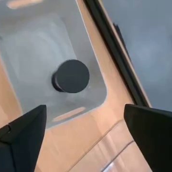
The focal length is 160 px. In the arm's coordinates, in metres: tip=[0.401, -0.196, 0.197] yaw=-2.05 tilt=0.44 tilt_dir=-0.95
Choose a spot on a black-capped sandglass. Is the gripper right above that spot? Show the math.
Black-capped sandglass: pixel (70, 76)
Going straight down, the gripper lands at: (57, 98)
Gap right in the picture ≈ 0.008 m
Gap up in the picture ≈ 0.035 m
Picture right, in the arm's axes = (cos(yaw), sin(yaw)) = (cos(-2.05), sin(-2.05)) = (-0.461, -0.887)
Picture up, in the arm's axes = (-sin(yaw), cos(yaw)) = (0.887, -0.461)
Move = gap right * picture right + gap up * picture up = 0.008 * (-0.461, -0.887) + 0.035 * (0.887, -0.461) = (0.027, -0.023) m
Goal = tip + move = (0.401, -0.196) + (0.027, -0.023) = (0.428, -0.219) m
Length of the move = sqrt(0.027^2 + (-0.023)^2) = 0.035 m
Lined up (within 0.02 m)? 0.035 >= 0.02, so no
